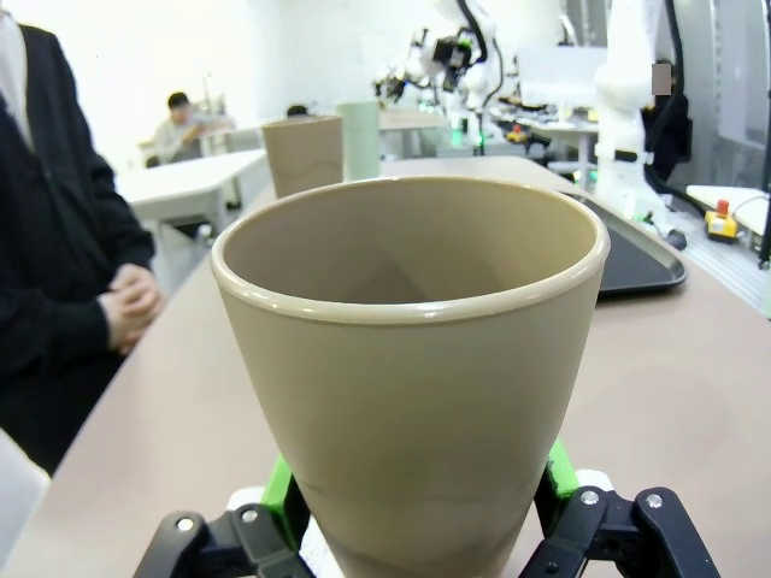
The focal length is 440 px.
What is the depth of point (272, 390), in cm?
7.6
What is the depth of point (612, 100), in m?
0.774
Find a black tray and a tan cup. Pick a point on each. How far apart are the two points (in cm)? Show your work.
Black tray: at (641, 267), depth ~ 42.1 cm
Tan cup: at (304, 145), depth ~ 40.7 cm
Offset across the image ~ 37.4 cm
Depth offset = 42.1 - 40.7 = 1.4 cm
Straight-line distance = sqrt(offset across the image**2 + depth offset**2) = sqrt(37.4**2 + 1.4**2) = 37.4 cm
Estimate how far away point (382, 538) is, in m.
0.093
